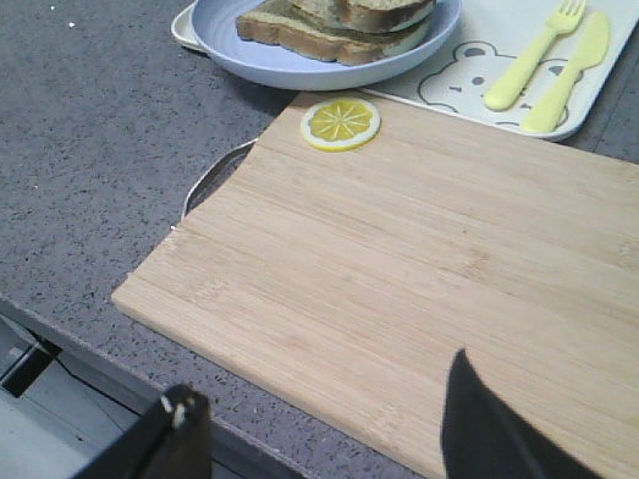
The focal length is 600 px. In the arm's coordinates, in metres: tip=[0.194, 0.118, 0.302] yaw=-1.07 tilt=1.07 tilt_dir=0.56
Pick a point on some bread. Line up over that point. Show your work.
Bread: at (274, 22)
Spot straight below the gripper: below the picture
Error right in the picture ≈ -0.049 m
Error up in the picture ≈ 0.420 m
Picture right, in the arm's axes = (cos(yaw), sin(yaw)) = (cos(-1.07), sin(-1.07)) = (0.480, -0.877)
Picture up, in the arm's axes = (-sin(yaw), cos(yaw)) = (0.877, 0.480)
Move = error right · picture right + error up · picture up = -0.049 · (0.480, -0.877) + 0.420 · (0.877, 0.480) = (0.345, 0.245) m
Goal = tip + move = (0.194, 0.118) + (0.345, 0.245) = (0.539, 0.363) m
Length of the move = √(0.345² + 0.245²) = 0.423 m
Lined up before moving (within 0.02 m)? 0.423 ≥ 0.02, so no
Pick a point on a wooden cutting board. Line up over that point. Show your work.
Wooden cutting board: at (331, 276)
Spot straight below the gripper: below the picture
Error right in the picture ≈ -0.012 m
Error up in the picture ≈ 0.173 m
Picture right, in the arm's axes = (cos(yaw), sin(yaw)) = (cos(-1.07), sin(-1.07)) = (0.480, -0.877)
Picture up, in the arm's axes = (-sin(yaw), cos(yaw)) = (0.877, 0.480)
Move = error right · picture right + error up · picture up = -0.012 · (0.480, -0.877) + 0.173 · (0.877, 0.480) = (0.146, 0.094) m
Goal = tip + move = (0.194, 0.118) + (0.146, 0.094) = (0.340, 0.212) m
Length of the move = √(0.146² + 0.094²) = 0.174 m
Lined up before moving (within 0.02 m)? 0.174 ≥ 0.02, so no
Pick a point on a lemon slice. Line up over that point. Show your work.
Lemon slice: at (340, 124)
Spot straight below the gripper: below the picture
Error right in the picture ≈ -0.001 m
Error up in the picture ≈ 0.308 m
Picture right, in the arm's axes = (cos(yaw), sin(yaw)) = (cos(-1.07), sin(-1.07)) = (0.480, -0.877)
Picture up, in the arm's axes = (-sin(yaw), cos(yaw)) = (0.877, 0.480)
Move = error right · picture right + error up · picture up = -0.001 · (0.480, -0.877) + 0.308 · (0.877, 0.480) = (0.270, 0.149) m
Goal = tip + move = (0.194, 0.118) + (0.270, 0.149) = (0.464, 0.267) m
Length of the move = √(0.270² + 0.149²) = 0.308 m
Lined up before moving (within 0.02 m)? 0.308 ≥ 0.02, so no
